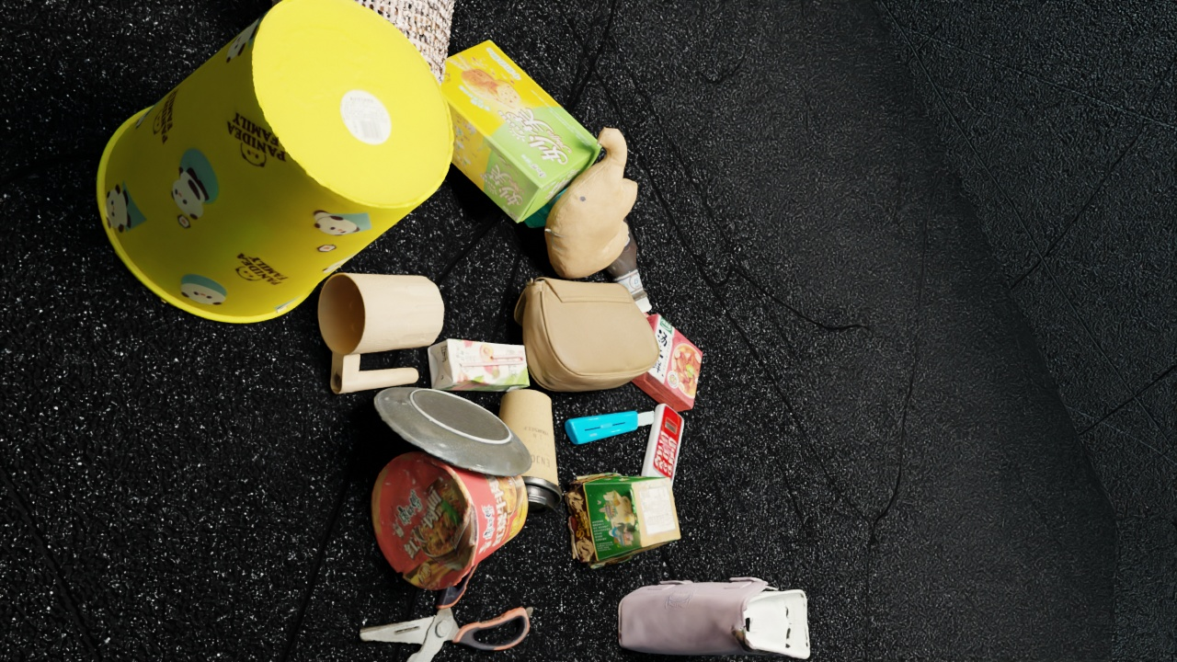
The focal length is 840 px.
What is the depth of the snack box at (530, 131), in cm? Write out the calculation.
Edges: (445, 62), (572, 180)
True size across the line of sight ~ 21.8 cm
Size in the image = sqrt((572 - 445)**2 + (180 - 62)**2) = 173 px
Distance from the camera = focal length * true size / size in the image = 840 * 21.8 / 173 = 105.8 cm
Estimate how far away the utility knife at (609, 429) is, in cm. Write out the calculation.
Edges: (565, 432), (653, 420)
True size across the line of sight ~ 12.2 cm
Size in the image = sqrt((653 - 565)**2 + (432 - 420)**2) = 89 px
Distance from the camera = focal length * true size / size in the image = 840 * 12.2 / 89 = 115.1 cm
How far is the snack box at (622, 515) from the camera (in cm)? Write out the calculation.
Edges: (568, 520), (678, 520)
True size across the line of sight ~ 13.9 cm
Size in the image = 678 - 568 = 110 px
Distance from the camera = focal length * true size / size in the image = 840 * 13.9 / 110 = 106.1 cm
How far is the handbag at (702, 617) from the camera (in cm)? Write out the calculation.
Edges: (617, 613), (807, 618)
True size across the line of sight ~ 23.9 cm
Size in the image = sqrt((807 - 617)**2 + (618 - 613)**2) = 190 px
Distance from the camera = focal length * true size / size in the image = 840 * 23.9 / 190 = 105.7 cm
